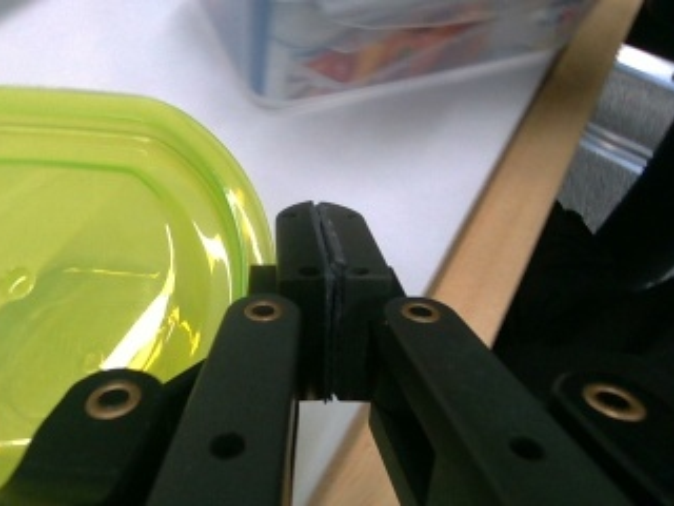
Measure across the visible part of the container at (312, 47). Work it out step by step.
Physical size ≈ 16.1 cm
Edge pixels: (228, 52), (540, 52)
Apparent size = 540 − 228 = 312 px
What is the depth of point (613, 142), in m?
1.055
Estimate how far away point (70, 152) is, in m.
0.175
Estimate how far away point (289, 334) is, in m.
0.073
